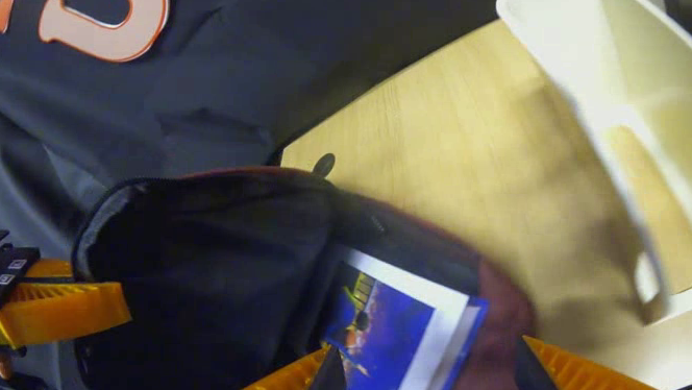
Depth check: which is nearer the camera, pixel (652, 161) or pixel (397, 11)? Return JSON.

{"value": "pixel (652, 161)"}

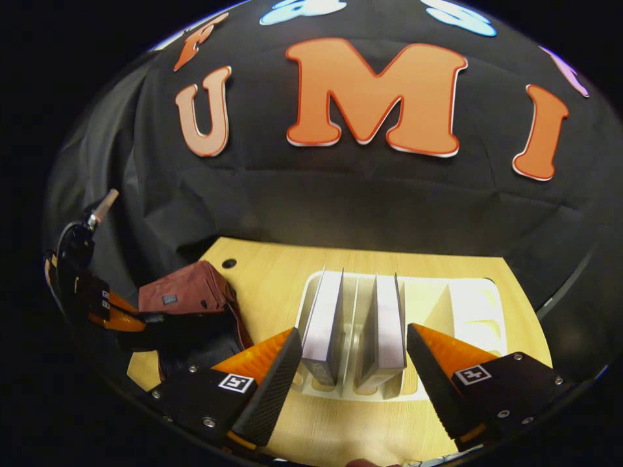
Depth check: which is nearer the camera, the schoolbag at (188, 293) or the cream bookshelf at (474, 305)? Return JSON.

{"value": "cream bookshelf"}

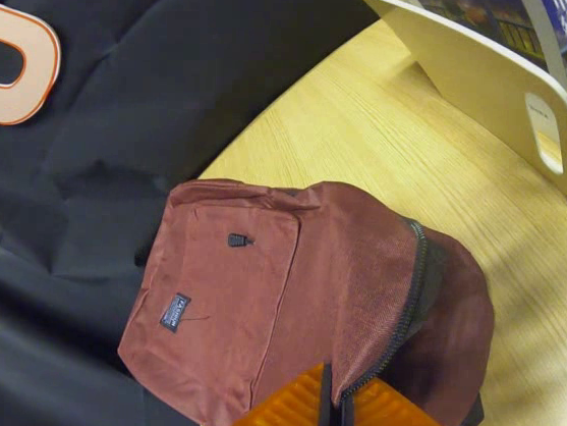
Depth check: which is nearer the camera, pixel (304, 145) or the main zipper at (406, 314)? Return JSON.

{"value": "main zipper at (406, 314)"}

